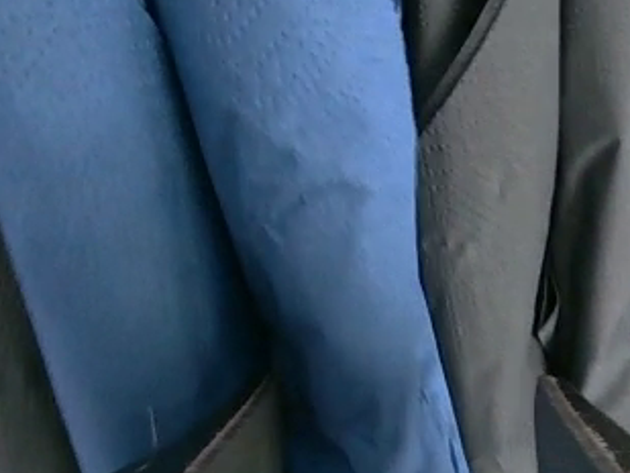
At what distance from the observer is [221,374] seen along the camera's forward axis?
14.0 centimetres

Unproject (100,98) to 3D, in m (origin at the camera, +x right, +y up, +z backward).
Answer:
(-0.030, 0.019, -0.121)

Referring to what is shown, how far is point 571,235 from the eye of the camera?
0.622 ft

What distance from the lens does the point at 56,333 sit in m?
0.130

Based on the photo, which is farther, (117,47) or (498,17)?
(498,17)

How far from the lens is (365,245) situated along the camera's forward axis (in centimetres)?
13.0

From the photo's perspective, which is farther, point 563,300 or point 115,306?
point 563,300

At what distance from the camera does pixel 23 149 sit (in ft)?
0.393

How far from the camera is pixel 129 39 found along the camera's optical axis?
12.2 cm

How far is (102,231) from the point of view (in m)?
0.125

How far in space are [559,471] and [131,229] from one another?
3.03 inches

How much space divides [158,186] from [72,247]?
1.6cm

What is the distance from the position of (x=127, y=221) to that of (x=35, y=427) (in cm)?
4.9

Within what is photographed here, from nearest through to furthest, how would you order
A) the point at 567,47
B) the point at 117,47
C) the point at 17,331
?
the point at 117,47 → the point at 17,331 → the point at 567,47

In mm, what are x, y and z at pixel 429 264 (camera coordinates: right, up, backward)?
(24, -6, -168)

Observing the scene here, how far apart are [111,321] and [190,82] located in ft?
0.127

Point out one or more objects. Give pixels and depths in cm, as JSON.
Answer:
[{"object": "rolled blue napkin", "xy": [310, 211], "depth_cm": 12.6}]

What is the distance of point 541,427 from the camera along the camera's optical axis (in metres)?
0.141
